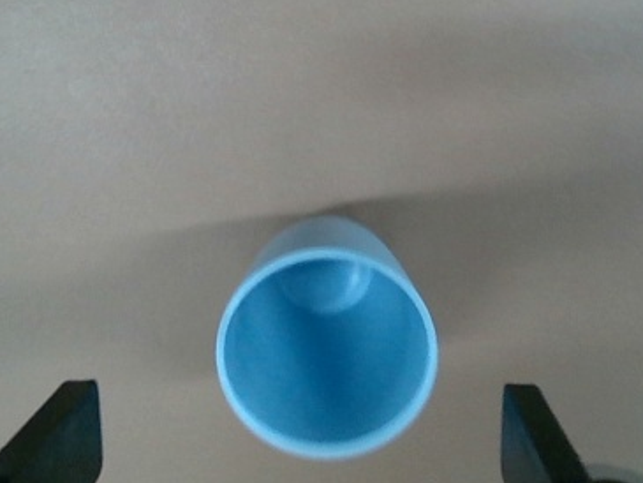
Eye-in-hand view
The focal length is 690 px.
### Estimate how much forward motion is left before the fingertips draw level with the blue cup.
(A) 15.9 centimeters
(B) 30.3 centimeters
A

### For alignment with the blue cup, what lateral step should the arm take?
right: 0.3 centimeters

